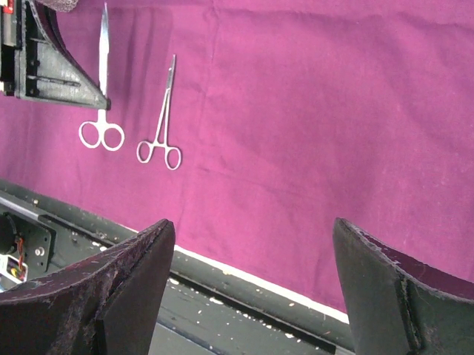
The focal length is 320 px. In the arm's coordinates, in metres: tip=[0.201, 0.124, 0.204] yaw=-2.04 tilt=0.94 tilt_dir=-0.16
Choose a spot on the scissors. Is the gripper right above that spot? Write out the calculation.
Scissors: pixel (101, 125)
Where the gripper would land: (328, 202)
Gap right in the picture ≈ -0.285 m
Gap up in the picture ≈ 0.092 m
Picture right, in the arm's axes = (cos(yaw), sin(yaw)) = (cos(-2.04), sin(-2.04)) = (-0.452, -0.892)
Picture up, in the arm's axes = (-sin(yaw), cos(yaw)) = (0.892, -0.452)
Move = gap right × picture right + gap up × picture up = -0.285 × (-0.452, -0.892) + 0.092 × (0.892, -0.452) = (0.211, 0.213) m
Target = tip + move = (0.201, 0.124) + (0.211, 0.213) = (0.412, 0.337) m
Distance to move = √(0.211² + 0.213²) = 0.300 m
Lined up (within 0.02 m)? 0.300 ≥ 0.02, so no
